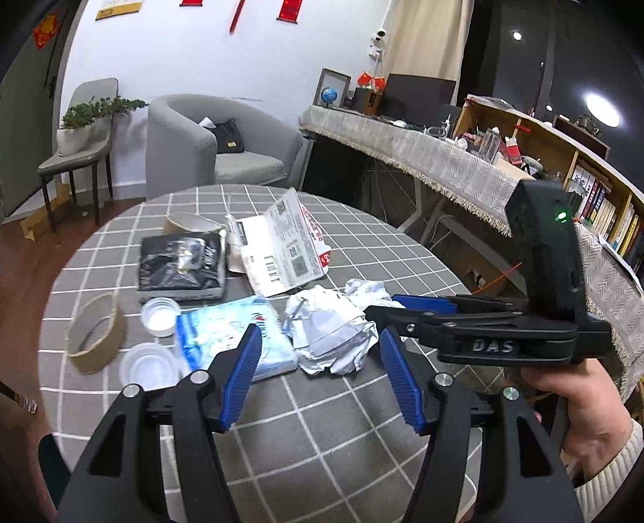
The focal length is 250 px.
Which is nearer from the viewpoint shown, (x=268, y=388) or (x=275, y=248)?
(x=268, y=388)

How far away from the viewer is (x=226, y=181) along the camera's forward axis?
2.916 ft

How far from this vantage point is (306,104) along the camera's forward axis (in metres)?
1.45

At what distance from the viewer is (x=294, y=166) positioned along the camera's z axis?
5.074ft

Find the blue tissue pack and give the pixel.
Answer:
[234,338]

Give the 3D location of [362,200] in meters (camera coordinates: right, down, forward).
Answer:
(0.314, -0.496, 1.792)

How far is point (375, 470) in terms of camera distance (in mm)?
107

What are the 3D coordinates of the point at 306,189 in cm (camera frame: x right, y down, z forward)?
(-8.9, -51.8, 160.7)

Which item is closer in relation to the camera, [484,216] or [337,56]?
[484,216]

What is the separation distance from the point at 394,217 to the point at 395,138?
0.68 m

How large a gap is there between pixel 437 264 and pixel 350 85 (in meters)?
1.73

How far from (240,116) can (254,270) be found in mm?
1342

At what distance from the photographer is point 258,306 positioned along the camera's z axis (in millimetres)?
167

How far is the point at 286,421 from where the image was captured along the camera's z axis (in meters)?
0.12

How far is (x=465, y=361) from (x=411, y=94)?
169.0 centimetres

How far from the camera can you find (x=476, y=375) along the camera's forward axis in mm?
181

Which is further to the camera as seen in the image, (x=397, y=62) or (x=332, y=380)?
(x=397, y=62)

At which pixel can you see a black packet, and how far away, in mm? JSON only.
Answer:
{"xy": [181, 261], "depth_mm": 169}

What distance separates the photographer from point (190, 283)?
0.543 ft

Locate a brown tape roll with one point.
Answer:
(97, 334)
